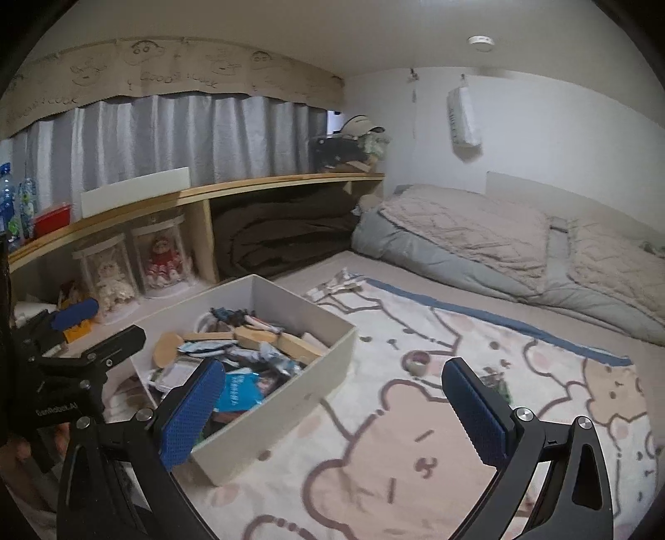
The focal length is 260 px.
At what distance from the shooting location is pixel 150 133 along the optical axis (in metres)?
0.606

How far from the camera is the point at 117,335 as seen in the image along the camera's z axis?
0.121m

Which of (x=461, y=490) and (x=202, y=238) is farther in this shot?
(x=202, y=238)

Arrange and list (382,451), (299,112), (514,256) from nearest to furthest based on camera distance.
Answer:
(382,451)
(514,256)
(299,112)

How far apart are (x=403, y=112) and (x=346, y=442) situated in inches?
56.43

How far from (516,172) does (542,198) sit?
17.2 centimetres

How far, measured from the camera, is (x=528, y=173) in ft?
2.801

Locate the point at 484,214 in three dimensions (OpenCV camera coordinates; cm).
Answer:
(60.1, -28.8, 87.7)

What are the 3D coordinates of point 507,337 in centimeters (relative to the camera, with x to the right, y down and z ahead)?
(39.9, 11.7, 48.9)

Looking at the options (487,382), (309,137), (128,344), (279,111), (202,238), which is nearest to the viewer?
(128,344)

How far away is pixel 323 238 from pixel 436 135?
2.709 feet

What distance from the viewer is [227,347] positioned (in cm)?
36.3

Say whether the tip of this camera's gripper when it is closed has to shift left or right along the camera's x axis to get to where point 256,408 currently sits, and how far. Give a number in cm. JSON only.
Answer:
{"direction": "left", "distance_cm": 8.4}

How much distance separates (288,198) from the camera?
2.917 feet

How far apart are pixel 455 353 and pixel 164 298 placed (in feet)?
2.485

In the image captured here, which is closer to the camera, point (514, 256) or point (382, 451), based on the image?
point (382, 451)

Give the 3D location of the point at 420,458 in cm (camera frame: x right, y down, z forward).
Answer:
(11.8, 23.6, 28.1)

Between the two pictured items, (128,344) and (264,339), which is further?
(264,339)

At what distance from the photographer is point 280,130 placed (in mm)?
1041

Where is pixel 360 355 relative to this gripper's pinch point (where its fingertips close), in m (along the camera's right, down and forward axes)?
(0.050, 0.101, 0.365)

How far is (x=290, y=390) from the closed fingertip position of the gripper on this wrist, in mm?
194

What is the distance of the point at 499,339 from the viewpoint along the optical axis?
1.616ft

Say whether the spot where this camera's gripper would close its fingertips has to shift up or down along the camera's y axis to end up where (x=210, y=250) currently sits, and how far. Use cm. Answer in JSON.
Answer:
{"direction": "up", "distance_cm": 13.5}

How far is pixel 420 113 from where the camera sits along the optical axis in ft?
3.455

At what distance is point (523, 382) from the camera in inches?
14.94

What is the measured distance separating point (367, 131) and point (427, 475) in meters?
1.270

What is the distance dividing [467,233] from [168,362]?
3.109 feet
